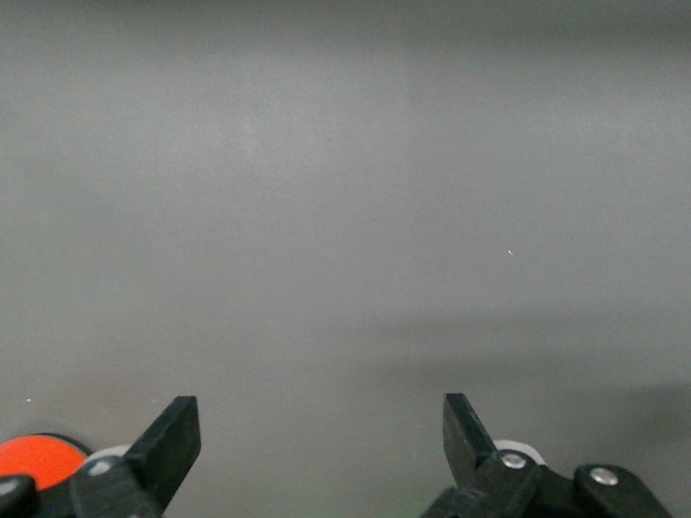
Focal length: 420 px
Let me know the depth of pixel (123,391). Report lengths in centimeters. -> 59.9 cm.
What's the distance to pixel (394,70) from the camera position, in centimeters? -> 53.9 cm.
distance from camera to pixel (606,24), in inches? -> 20.9 in.
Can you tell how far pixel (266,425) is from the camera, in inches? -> 23.8 in.
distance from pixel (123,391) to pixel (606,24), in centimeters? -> 81.9 cm.
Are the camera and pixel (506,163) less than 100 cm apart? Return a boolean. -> True
